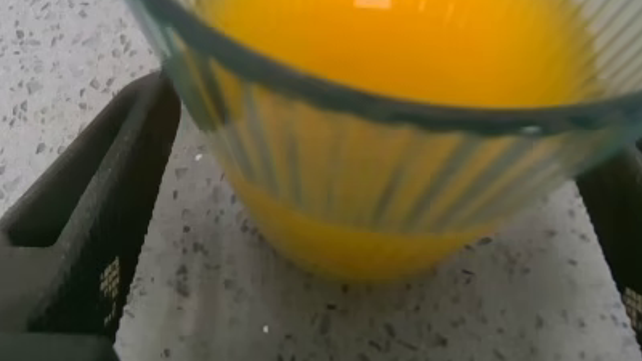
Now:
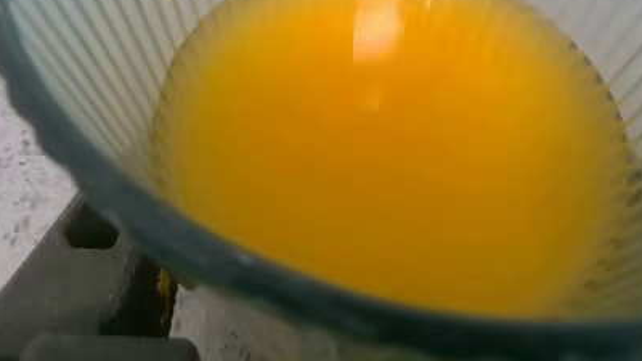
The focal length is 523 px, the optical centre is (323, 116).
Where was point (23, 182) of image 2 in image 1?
[19, 69]
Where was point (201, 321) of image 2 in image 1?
[197, 190]
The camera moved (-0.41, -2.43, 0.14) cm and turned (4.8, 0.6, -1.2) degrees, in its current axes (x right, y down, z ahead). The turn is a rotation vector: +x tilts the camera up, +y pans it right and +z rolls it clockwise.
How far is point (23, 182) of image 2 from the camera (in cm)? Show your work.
In image 1: (19, 69)
Lens distortion: small
Corrected for the turn = (19, 69) rotated by (-4.8, -0.6, 1.2) degrees = (14, 106)
Disparity in y = 106 - 182 = -76 px
Pixels from centre = 106 - 116 = -10 px
Depth = (focal length × move down - pixels from centre × move ahead) / disparity = (523 × (-2.43) - (-10) × 0.14) / (-76) = (-1270.89 - (-1.4)) / (-76) = -1269.49 / (-76) = 16.7 cm
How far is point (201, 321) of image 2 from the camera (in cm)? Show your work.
In image 1: (197, 190)
Lens distortion: small
Corrected for the turn = (197, 190) rotated by (-4.8, -0.6, 1.2) degrees = (187, 233)
Disparity in y = 233 - 321 = -88 px
Pixels from centre = 233 - 116 = 117 px
Depth = (focal length × move down - pixels from centre × move ahead) / disparity = (523 × (-2.43) - 117 × 0.14) / (-88) = (-1270.89 - 16.38) / (-88) = -1287.27 / (-88) = 14.6 cm
